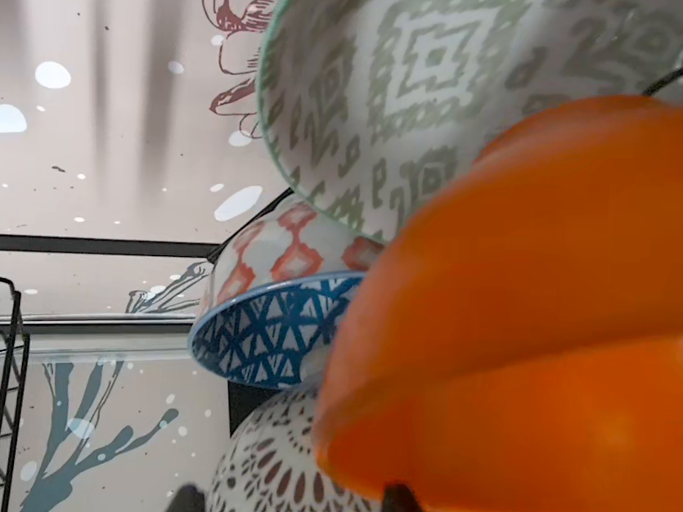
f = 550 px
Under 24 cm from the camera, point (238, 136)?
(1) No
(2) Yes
1
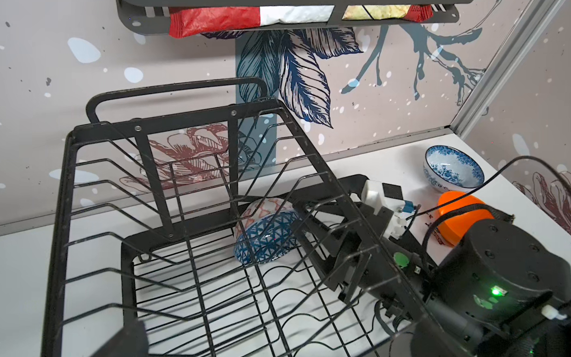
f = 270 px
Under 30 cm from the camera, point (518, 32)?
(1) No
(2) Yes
1
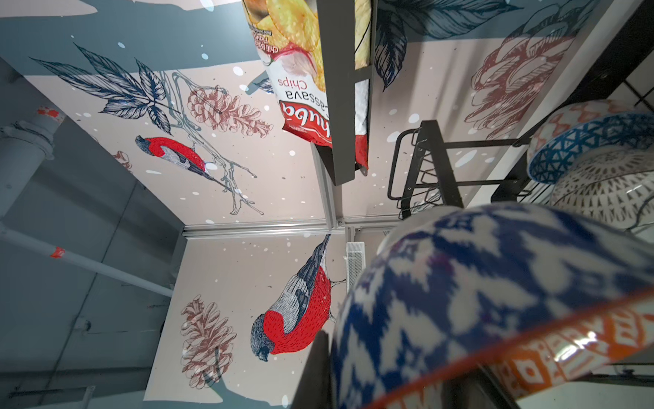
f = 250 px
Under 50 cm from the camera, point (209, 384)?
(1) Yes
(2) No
2
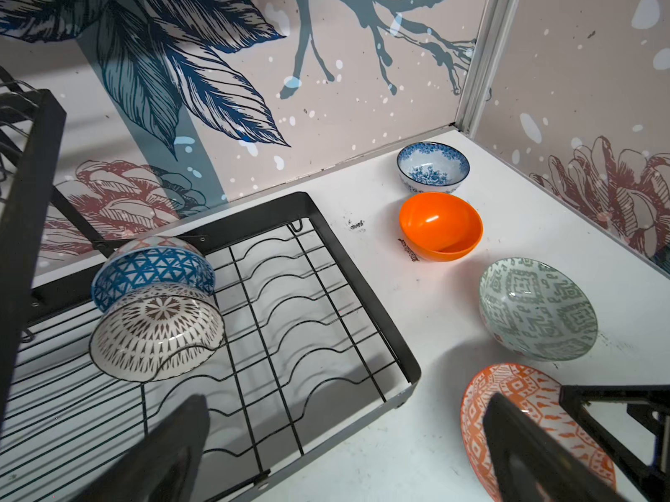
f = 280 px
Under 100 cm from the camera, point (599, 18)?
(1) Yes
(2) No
1
